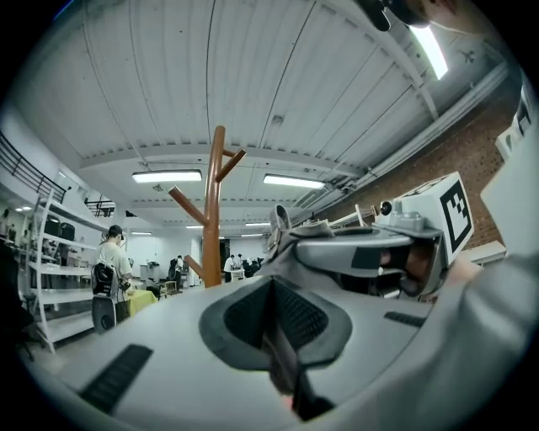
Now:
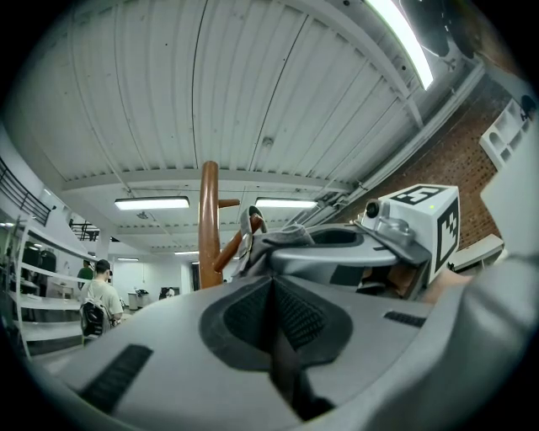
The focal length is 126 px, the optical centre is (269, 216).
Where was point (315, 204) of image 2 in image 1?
[323, 185]
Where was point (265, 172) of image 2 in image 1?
[275, 150]
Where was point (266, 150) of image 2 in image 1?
[276, 128]
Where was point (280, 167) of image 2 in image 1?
[290, 146]
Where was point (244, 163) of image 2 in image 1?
[254, 140]
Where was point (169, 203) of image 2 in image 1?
[183, 176]
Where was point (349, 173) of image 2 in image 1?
[359, 158]
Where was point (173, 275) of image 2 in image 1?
[184, 249]
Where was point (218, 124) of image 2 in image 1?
[230, 102]
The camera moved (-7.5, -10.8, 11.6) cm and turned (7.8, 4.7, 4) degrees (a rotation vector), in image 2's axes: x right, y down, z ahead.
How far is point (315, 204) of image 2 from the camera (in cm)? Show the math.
Match in image 1: (323, 185)
Lens distortion: small
With the camera's turn undone = (323, 185) rotated by (-7.8, -4.7, -4) degrees = (308, 200)
Parallax in x = 308 − 315 = -7 px, too small to triangulate
Depth ≈ 228.5 cm
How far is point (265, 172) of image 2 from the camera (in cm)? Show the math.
Match in image 1: (275, 150)
Lens distortion: small
With the camera's turn undone = (275, 150) rotated by (-7.8, -4.7, -4) degrees = (261, 171)
Parallax in x = 261 − 265 = -4 px, too small to triangulate
Depth ≈ 184.4 cm
